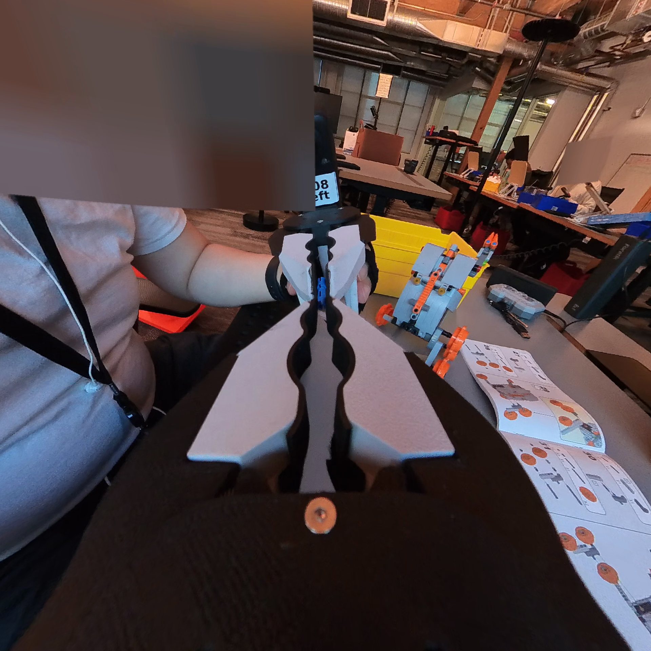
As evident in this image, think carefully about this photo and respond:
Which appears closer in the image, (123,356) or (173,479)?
(173,479)

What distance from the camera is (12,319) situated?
18.4cm

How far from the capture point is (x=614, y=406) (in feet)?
1.268

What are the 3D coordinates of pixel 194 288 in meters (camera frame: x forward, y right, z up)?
(0.410, -0.197, 0.056)

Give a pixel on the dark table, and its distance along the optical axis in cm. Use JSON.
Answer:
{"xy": [472, 317], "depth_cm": 53.4}

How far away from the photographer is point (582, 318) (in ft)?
2.010

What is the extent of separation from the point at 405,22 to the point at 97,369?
7.077m

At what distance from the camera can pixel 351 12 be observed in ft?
14.888

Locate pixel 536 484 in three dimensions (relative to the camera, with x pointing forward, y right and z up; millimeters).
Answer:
(263, 203, -153)

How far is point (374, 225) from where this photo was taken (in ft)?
0.734

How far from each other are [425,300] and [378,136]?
2.760 m

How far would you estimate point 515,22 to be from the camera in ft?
15.550

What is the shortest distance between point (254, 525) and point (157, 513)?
0.021 m

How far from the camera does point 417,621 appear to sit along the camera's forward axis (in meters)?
0.039

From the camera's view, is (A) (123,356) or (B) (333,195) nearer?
(B) (333,195)

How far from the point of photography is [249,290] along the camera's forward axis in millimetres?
374

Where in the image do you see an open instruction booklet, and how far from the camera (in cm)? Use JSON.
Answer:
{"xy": [546, 422], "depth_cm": 32.0}

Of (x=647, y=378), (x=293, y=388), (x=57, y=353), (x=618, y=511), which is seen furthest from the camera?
(x=647, y=378)

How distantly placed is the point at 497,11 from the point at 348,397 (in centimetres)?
767.1
